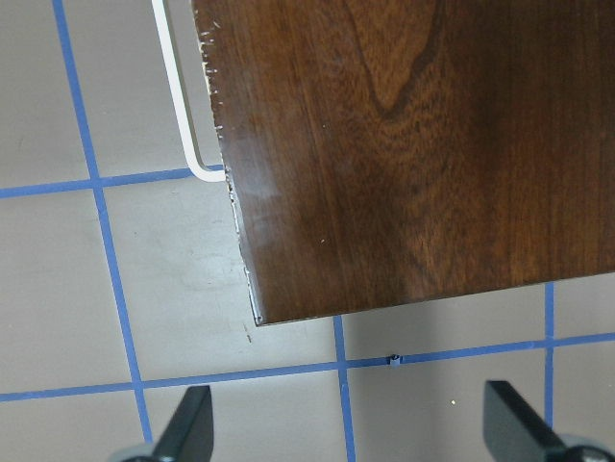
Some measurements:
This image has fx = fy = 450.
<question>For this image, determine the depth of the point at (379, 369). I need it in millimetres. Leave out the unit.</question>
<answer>519</answer>
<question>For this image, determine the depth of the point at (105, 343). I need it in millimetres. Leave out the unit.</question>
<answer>511</answer>
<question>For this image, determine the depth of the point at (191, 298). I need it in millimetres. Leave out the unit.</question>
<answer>501</answer>
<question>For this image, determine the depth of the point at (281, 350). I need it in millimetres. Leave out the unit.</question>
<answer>514</answer>
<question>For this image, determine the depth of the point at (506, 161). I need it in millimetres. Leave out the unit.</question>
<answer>257</answer>
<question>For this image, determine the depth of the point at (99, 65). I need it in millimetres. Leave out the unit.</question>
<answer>450</answer>
